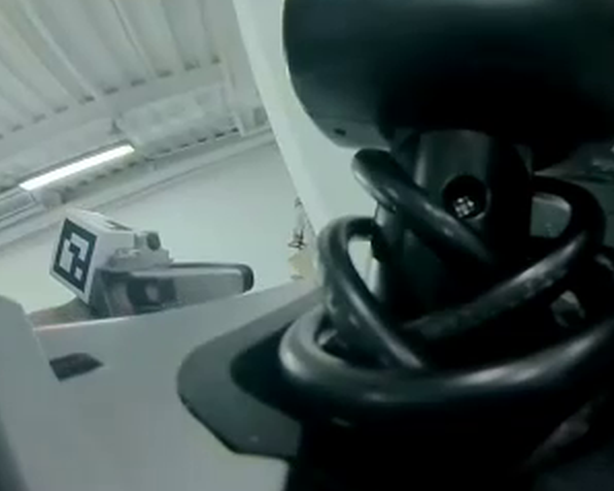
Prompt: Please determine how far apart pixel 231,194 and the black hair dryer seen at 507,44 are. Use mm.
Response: 4244

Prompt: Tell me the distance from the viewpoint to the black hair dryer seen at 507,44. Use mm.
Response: 52

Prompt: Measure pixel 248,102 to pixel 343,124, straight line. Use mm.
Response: 3426

